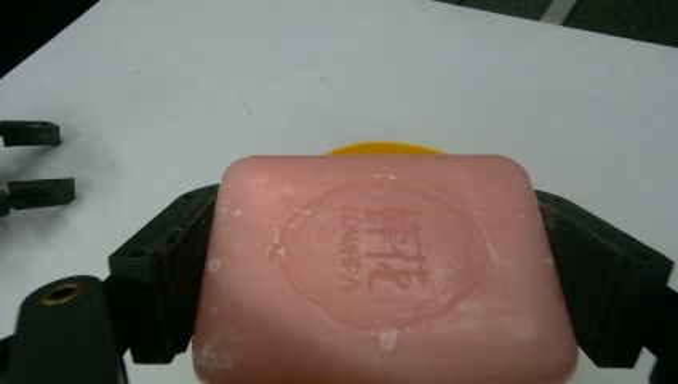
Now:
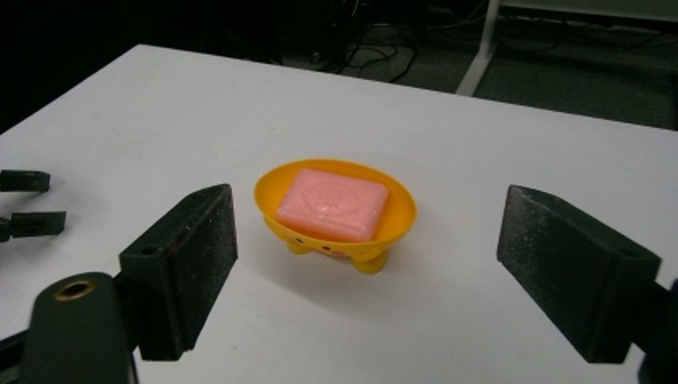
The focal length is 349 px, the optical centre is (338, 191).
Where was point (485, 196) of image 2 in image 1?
[646, 206]
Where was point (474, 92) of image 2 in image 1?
[567, 15]
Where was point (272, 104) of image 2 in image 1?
[325, 39]
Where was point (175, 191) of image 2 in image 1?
[199, 157]
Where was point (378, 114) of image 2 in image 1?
[474, 59]
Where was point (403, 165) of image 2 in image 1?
[512, 144]
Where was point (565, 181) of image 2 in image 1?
out of view
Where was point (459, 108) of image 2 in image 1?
[605, 54]
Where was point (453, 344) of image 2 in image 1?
out of view
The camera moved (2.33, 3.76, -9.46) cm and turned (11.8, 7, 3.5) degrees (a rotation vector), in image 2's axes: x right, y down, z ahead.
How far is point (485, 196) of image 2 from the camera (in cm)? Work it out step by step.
Match in image 1: (646, 206)
Lens distortion: small
Corrected for the turn = (646, 206) rotated by (-11.8, -7, -3.5) degrees = (586, 258)
Disparity in x = 586 - 485 = 101 px
Pixels from centre = 586 - 338 = 248 px
Depth = (focal length * move right - pixels from centre * move ahead) / disparity = (349 * 2.33 - 248 * (-9.46)) / 101 = (813.17 - (-2346.08)) / 101 = 3159.25 / 101 = 31.3 cm
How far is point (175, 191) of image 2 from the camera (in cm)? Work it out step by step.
Match in image 1: (199, 157)
Lens distortion: small
Corrected for the turn = (199, 157) rotated by (-11.8, -7, -3.5) degrees = (146, 240)
Disparity in y = 240 - 191 = 49 px
Pixels from centre = 240 - 191 = 49 px
Depth = (focal length * move down - pixels from centre * move ahead) / disparity = (349 * 3.76 - 49 * (-9.46)) / 49 = (1312.24 - (-463.54)) / 49 = 1775.78 / 49 = 36.2 cm
